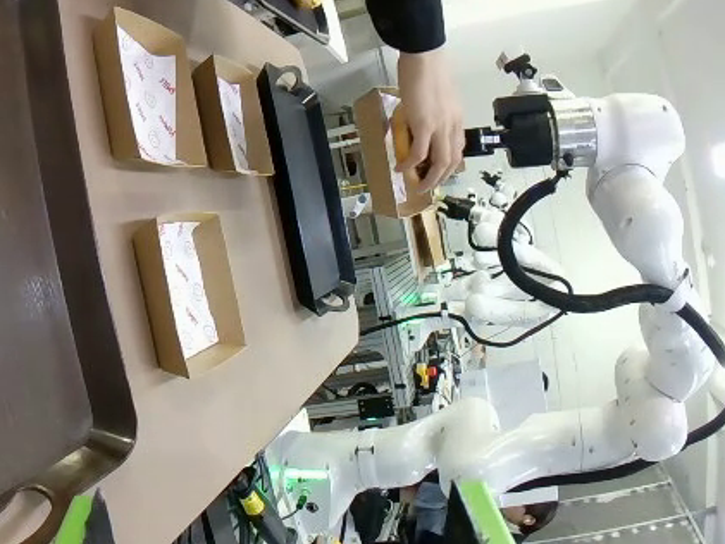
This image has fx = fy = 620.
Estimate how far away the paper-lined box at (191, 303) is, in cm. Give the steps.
Actual size ≈ 15.5 cm
Edges: (172, 213), (206, 371)
Size in the image = sqrt((206 - 172)^2 + (371 - 213)^2) = 162 px
Depth = focal length * actual size / size in the image = 620 * 15.5 / 162 = 59.3 cm
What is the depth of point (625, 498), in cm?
420.1
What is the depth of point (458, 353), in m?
3.03
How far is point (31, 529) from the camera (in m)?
0.34
